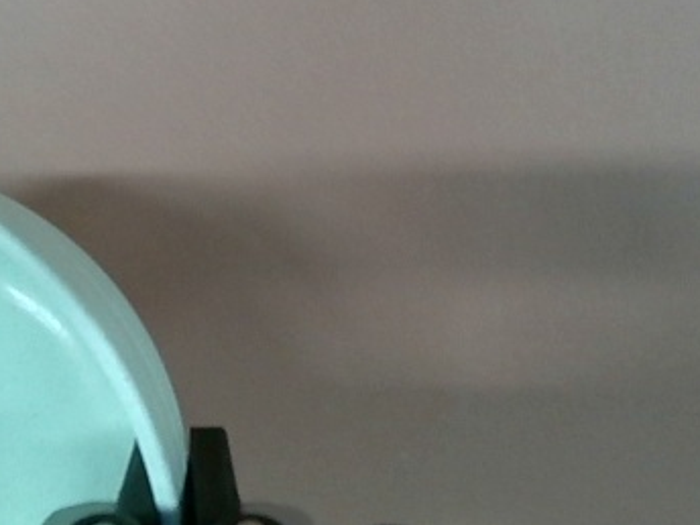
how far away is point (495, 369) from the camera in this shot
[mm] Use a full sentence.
Point (495, 369) sits 225 millimetres from the camera.

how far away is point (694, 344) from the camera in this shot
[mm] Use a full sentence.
Point (694, 344) sits 228 millimetres from the camera.

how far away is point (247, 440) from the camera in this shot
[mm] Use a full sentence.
Point (247, 440) sits 226 millimetres from the camera.

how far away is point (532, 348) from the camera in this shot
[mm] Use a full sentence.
Point (532, 348) sits 225 millimetres from the camera.

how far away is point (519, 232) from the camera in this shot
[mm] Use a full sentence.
Point (519, 232) sits 215 millimetres from the camera.

